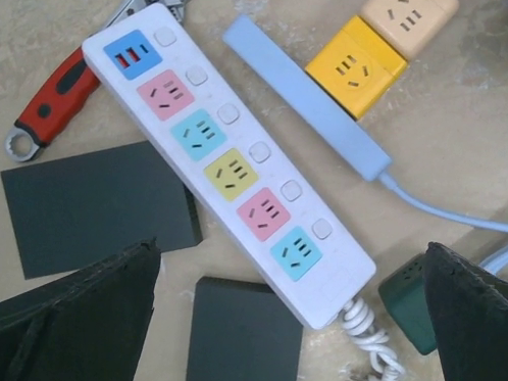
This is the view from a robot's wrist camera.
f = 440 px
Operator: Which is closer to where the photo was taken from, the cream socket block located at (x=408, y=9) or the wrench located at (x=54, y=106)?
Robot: cream socket block
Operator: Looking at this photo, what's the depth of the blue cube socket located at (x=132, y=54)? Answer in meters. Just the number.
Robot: 0.354
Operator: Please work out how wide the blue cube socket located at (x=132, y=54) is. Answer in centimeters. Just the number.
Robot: 3.3
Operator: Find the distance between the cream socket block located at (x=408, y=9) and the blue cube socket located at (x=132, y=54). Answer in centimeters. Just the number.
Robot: 22.2
